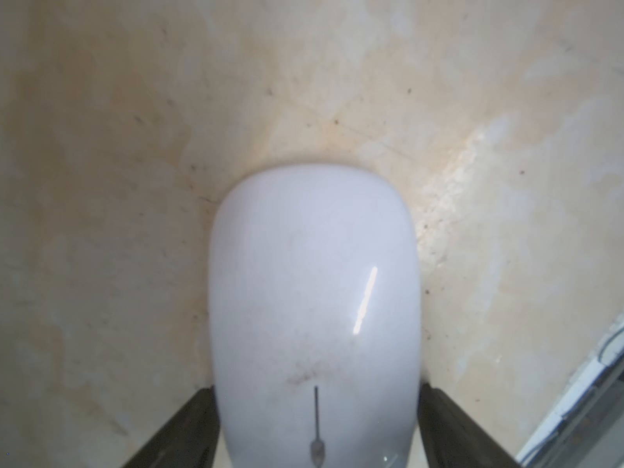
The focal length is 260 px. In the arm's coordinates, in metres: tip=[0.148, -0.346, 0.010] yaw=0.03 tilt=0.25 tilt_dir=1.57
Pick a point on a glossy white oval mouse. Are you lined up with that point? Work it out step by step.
Glossy white oval mouse: at (322, 356)
Spot straight below the gripper: (310, 392)
Offset right in the image: about 0.004 m
Offset up in the image: about 0.027 m
Image right, in the arm's axes = (cos(yaw), sin(yaw)) = (cos(0.03), sin(0.03)) = (1.000, 0.030)
Image up, in the arm's axes = (-sin(yaw), cos(yaw)) = (-0.030, 1.000)
Move = offset right * image right + offset up * image up = 0.004 * (1.000, 0.030) + 0.027 * (-0.030, 1.000) = (0.003, 0.027) m
Goal = tip + move = (0.148, -0.346) + (0.003, 0.027) = (0.151, -0.319) m
Distance to move = sqrt(0.003^2 + 0.027^2) = 0.027 m
Lined up (within 0.02 m)? 0.027 >= 0.02, so no
